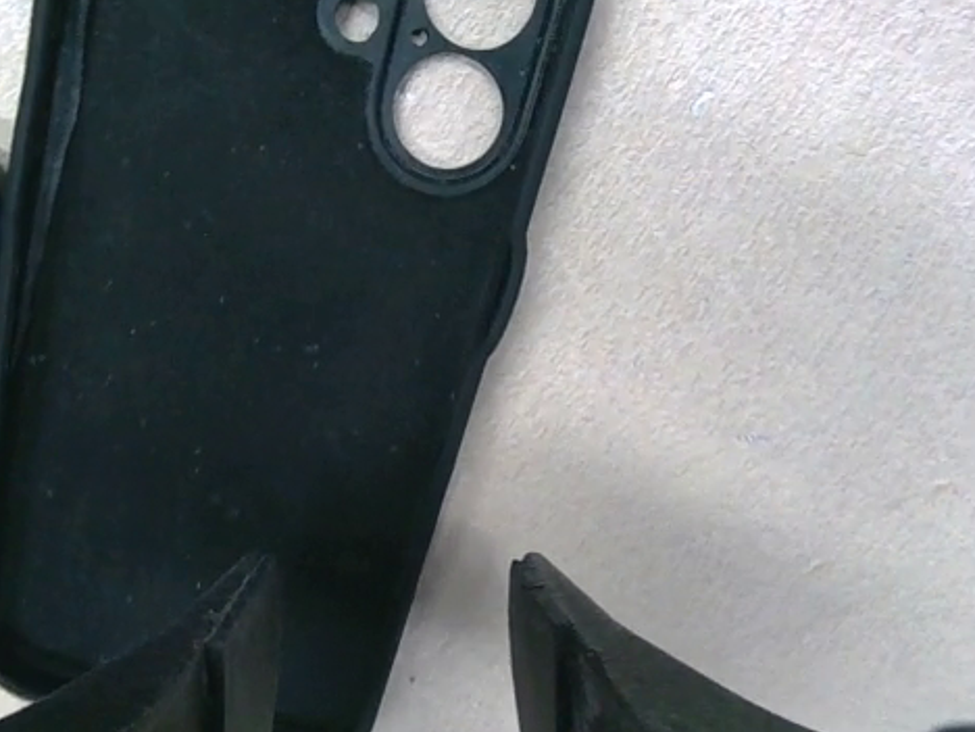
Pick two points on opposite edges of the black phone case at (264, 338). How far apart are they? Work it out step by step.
Physical size ≈ 7.9 cm
Endpoints: (0, 300), (482, 371)
Size in the image = √((482 − 0)² + (371 − 300)²) = 487 px
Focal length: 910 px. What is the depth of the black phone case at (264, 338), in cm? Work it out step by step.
Distance from the camera = focal length × physical size / size in the image = 910 × 7.9 / 487 = 14.8 cm
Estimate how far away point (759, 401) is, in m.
0.151
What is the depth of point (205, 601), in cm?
11.9
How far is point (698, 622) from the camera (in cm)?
16.5
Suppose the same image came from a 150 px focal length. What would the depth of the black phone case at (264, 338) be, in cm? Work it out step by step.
Distance from the camera = focal length × physical size / size in the image = 150 × 7.9 / 487 = 2.4 cm
